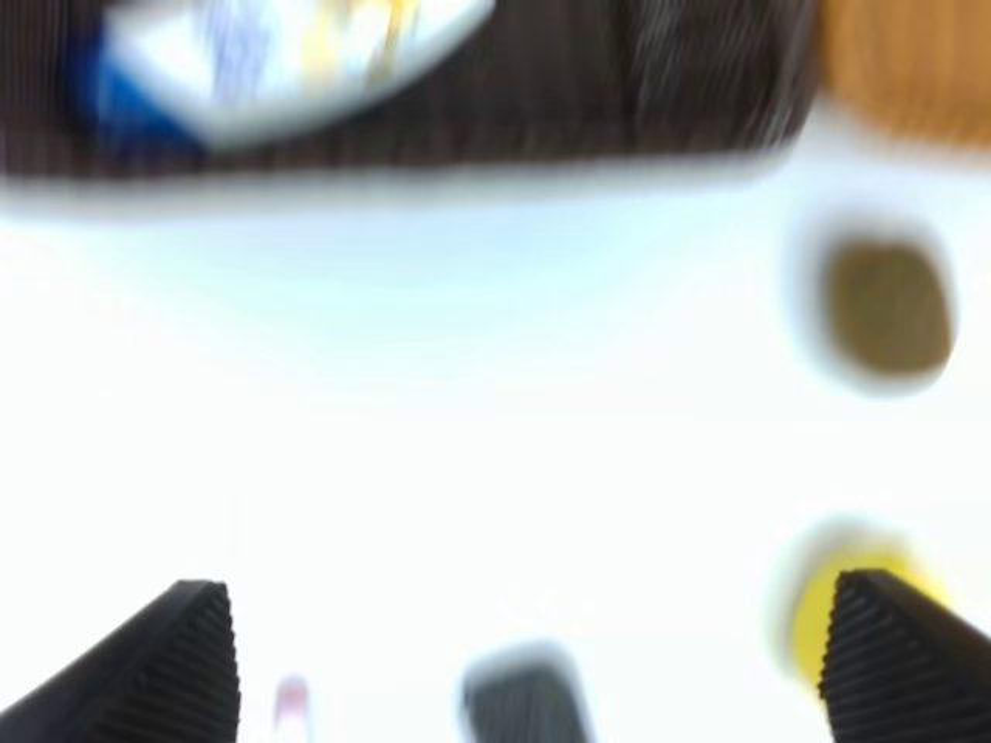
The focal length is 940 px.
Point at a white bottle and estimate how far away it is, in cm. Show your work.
Position in the image: (279, 47)
Endpoints: (75, 75), (423, 75)
Apparent size = 423 − 75 = 348 px
Physical size ≈ 13.0 cm
Depth = focal length × physical size ÷ apparent size = 940 × 13.0 ÷ 348 = 35.1 cm
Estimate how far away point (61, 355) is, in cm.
35.5
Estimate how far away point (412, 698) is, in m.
0.40
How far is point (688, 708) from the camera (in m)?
0.43
